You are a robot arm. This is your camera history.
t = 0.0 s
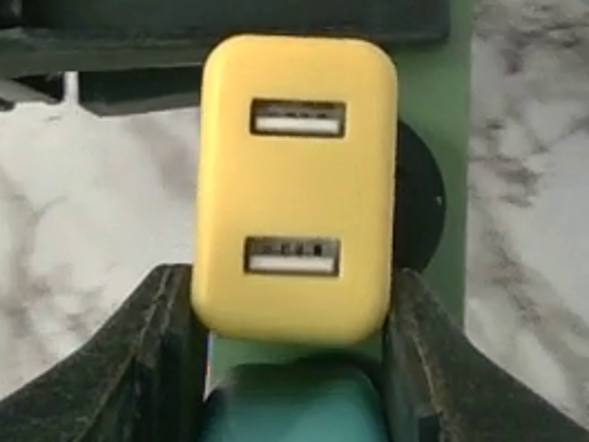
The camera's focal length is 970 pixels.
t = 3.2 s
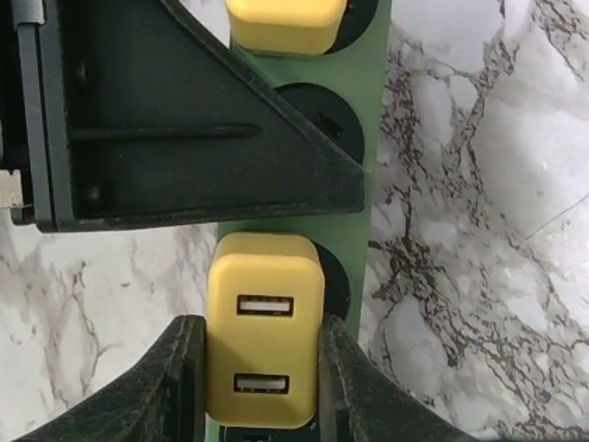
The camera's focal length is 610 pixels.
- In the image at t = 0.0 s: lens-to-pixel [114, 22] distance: 7 inches
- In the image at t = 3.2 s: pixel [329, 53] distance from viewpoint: 7 inches
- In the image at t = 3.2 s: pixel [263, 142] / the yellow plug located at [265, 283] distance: 2 inches
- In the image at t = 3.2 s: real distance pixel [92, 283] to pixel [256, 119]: 9 inches
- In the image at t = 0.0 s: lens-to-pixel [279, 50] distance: 5 inches
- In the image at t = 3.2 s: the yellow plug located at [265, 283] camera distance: 5 inches
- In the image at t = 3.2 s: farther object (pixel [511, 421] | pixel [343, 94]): Pixel [511, 421]
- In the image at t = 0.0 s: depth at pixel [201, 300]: 5 inches
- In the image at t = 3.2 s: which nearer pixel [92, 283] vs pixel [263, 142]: Pixel [263, 142]
